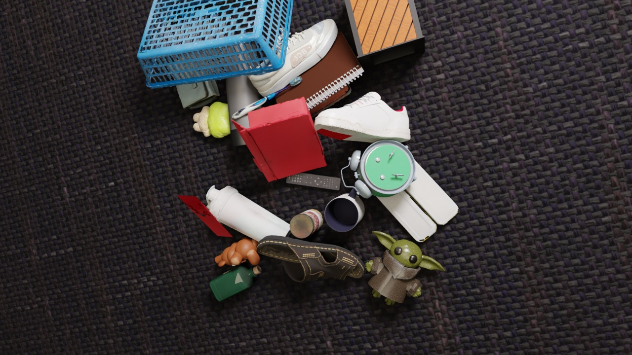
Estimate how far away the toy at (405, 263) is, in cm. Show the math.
Opposite edges: (365, 267), (444, 268)
Real span parallel to the image plane ≈ 18.2 cm
Span in the image = √((444 - 365)² + (268 - 267)²) = 79 px
Focal length ≈ 450 px
Distance = focal length × real span / span in the image = 450 × 18.2 / 79 = 103.7 cm
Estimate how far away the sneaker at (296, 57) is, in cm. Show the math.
Opposite edges: (254, 86), (336, 24)
Real span parallel to the image plane ≈ 23.8 cm
Span in the image = √((336 - 254)² + (86 - 24)²) = 103 px
Distance = focal length × real span / span in the image = 450 × 23.8 / 103 = 104.0 cm
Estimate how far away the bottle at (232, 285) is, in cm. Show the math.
Opposite edges: (212, 292), (261, 268)
Real span parallel to the image plane ≈ 13.9 cm
Span in the image = √((261 - 212)² + (292 - 268)²) = 55 px
Distance = focal length × real span / span in the image = 450 × 13.9 / 55 = 113.7 cm
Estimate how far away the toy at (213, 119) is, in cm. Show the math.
Opposite edges: (193, 119), (229, 119)
Real span parallel to the image plane ≈ 9.3 cm
Span in the image = 229 - 193 = 36 px
Distance = focal length × real span / span in the image = 450 × 9.3 / 36 = 116.2 cm
